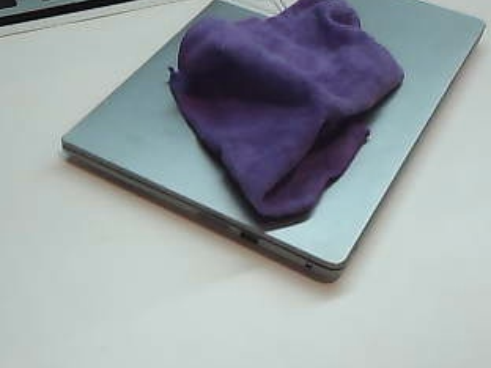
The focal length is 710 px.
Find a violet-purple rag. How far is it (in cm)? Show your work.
Position in the image: (274, 92)
Edge pixels: (235, 22), (349, 165)
Size in pixels = √((349 − 235)² + (165 − 22)²) = 183 px
Actual size ≈ 14.0 cm
Distance = focal length × actual size / size in pixels = 710 × 14.0 / 183 = 54.3 cm
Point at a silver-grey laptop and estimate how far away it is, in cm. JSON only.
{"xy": [134, 137], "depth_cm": 53.3}
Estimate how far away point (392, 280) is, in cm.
46.9
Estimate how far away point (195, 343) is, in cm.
43.5
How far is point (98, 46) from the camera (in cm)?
64.6
